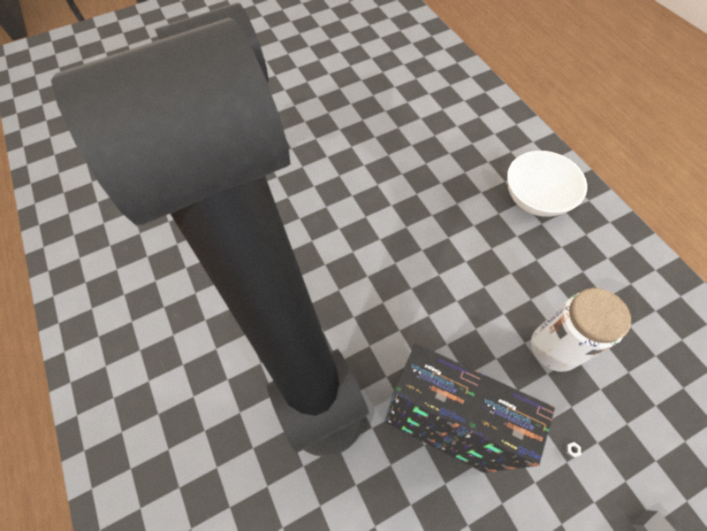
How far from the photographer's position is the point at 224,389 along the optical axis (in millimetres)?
632

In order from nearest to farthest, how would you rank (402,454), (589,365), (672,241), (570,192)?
(402,454) < (589,365) < (570,192) < (672,241)

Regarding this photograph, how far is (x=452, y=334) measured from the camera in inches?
26.08

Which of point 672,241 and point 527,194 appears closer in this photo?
point 527,194

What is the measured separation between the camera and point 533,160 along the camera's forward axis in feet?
2.537

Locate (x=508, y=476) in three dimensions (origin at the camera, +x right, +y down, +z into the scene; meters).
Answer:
(0.207, 0.282, 0.571)

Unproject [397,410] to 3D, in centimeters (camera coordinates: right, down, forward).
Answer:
(5.0, 16.4, 48.4)

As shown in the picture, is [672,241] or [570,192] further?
[672,241]

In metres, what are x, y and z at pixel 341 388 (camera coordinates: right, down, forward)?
(-0.013, 0.135, 0.472)

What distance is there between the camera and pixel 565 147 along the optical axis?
2.724 feet

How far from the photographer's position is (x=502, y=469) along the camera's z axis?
487mm

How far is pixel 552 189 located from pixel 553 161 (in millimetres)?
50

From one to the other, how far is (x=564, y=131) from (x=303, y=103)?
1465mm

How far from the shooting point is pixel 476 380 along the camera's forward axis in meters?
0.424

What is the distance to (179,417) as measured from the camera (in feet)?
2.021

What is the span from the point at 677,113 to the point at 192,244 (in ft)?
7.801

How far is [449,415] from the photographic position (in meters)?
0.409

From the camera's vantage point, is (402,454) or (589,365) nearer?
(402,454)

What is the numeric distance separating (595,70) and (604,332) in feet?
6.790

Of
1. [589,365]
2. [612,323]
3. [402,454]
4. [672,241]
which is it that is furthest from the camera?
[672,241]

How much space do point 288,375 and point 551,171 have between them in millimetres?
629

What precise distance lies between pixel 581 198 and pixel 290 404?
0.579 meters

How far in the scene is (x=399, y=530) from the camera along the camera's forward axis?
0.545m
